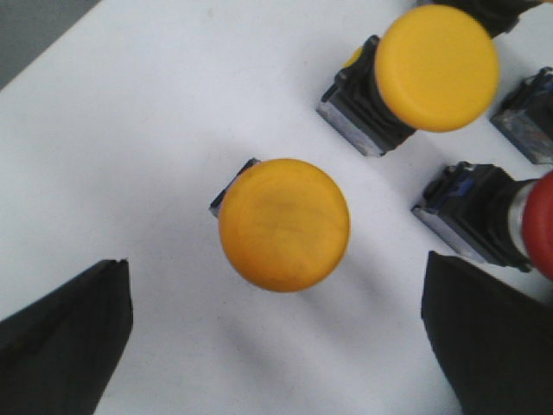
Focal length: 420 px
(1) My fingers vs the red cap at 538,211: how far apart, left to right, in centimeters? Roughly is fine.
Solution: right: 8 centimeters
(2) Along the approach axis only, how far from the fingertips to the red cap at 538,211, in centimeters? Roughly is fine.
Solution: about 2 centimeters
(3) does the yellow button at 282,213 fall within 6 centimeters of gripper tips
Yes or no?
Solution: yes
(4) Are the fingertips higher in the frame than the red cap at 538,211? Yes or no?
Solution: no
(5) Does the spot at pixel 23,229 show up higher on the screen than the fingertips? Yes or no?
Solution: yes
